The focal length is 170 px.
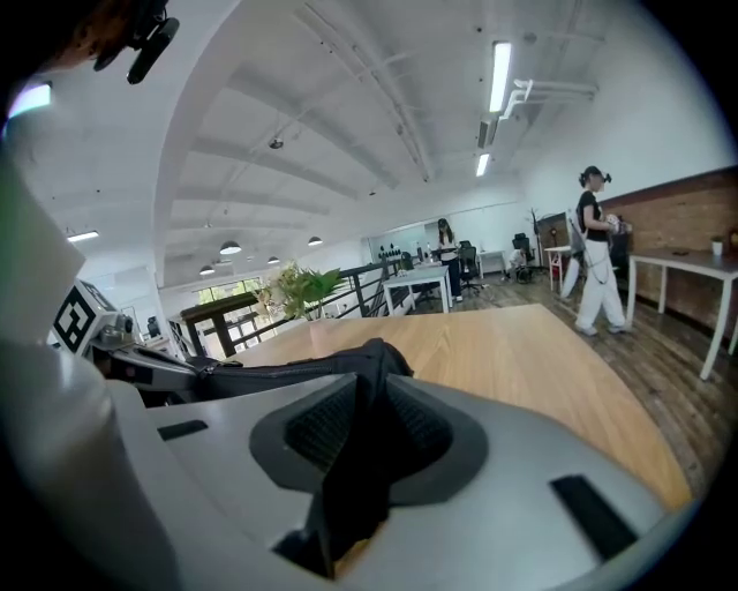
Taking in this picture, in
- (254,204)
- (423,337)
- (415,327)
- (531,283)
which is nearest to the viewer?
(423,337)

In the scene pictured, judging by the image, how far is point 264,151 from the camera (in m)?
2.555

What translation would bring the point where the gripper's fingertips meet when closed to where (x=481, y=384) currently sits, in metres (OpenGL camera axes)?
(0.211, -0.122, -0.160)

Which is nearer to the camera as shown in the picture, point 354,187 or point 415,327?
point 415,327

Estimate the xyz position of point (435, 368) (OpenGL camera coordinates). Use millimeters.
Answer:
(144, -175, -357)

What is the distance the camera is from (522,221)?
3663 mm

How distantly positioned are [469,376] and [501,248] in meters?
5.439

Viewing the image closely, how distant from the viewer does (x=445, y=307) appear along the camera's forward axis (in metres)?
1.940

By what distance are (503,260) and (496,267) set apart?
0.283m

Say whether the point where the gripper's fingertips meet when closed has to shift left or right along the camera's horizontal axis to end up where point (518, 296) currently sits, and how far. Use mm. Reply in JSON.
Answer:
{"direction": "right", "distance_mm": 2643}

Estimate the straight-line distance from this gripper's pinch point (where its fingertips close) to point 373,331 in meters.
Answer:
0.565

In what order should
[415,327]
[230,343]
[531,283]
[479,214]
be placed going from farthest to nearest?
[479,214] > [531,283] > [230,343] > [415,327]

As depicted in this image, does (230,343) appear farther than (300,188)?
No

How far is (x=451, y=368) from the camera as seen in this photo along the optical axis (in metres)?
0.342

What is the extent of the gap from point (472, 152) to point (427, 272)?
12.587 feet

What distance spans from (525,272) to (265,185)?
6.500 metres

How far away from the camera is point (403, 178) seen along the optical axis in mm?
4873

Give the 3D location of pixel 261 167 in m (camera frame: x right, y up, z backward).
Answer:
(-2.358, 2.631, -2.881)

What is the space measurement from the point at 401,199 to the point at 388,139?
2.489 meters

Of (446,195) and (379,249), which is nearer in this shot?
(446,195)

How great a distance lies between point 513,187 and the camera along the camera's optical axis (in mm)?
3598

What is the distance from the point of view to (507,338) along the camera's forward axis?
14.87 inches

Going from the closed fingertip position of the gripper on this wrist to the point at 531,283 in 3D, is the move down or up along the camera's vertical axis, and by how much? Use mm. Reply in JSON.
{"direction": "up", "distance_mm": 213}

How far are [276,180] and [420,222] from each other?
4.350m

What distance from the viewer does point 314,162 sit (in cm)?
340.4

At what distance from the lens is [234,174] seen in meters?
2.705

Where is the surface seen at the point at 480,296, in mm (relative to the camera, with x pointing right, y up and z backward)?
(2204, -108, -3172)
